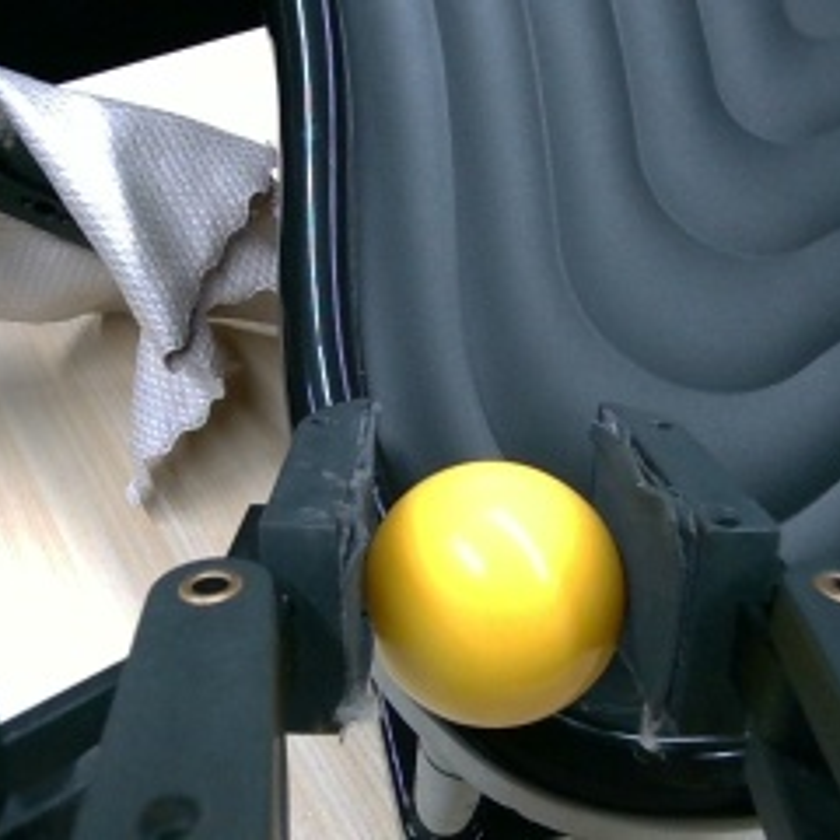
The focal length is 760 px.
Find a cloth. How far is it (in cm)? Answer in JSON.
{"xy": [166, 183], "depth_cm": 20.6}
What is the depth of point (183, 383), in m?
0.219
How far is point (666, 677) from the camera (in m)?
0.079
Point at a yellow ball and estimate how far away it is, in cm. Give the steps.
Position in the image: (495, 582)
Endpoints: (495, 463), (495, 726)
Size in pixels = 726 - 463 = 263 px
Actual size ~ 3.1 cm
Distance = focal length * actual size / size in pixels = 760 * 3.1 / 263 = 9.0 cm
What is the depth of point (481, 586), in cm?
8.6
